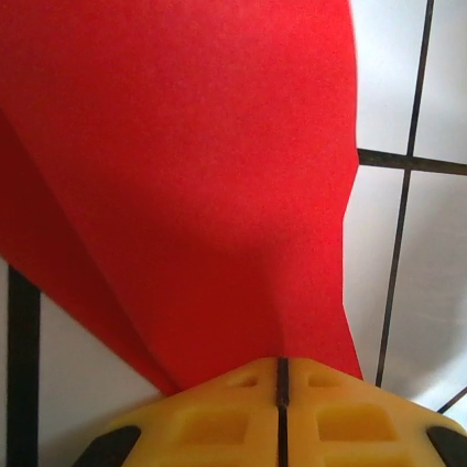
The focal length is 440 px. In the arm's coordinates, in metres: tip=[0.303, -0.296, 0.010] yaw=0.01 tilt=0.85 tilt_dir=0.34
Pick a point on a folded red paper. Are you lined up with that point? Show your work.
Folded red paper: pixel (170, 151)
Spot straight below the gripper: (270, 371)
Error right in the picture ~ -0.024 m
Error up in the picture ~ 0.049 m
Picture right, in the arm's axes = (cos(yaw), sin(yaw)) = (cos(0.01), sin(0.01)) = (1.000, 0.010)
Picture up, in the arm's axes = (-sin(yaw), cos(yaw)) = (-0.010, 1.000)
Move = error right * picture right + error up * picture up = -0.024 * (1.000, 0.010) + 0.049 * (-0.010, 1.000) = (-0.024, 0.049) m
Goal = tip + move = (0.303, -0.296) + (-0.024, 0.049) = (0.279, -0.247) m
Distance to move = sqrt((-0.024)**2 + 0.049**2) = 0.055 m
Lined up (within 0.02 m)? 0.055 >= 0.02, so no
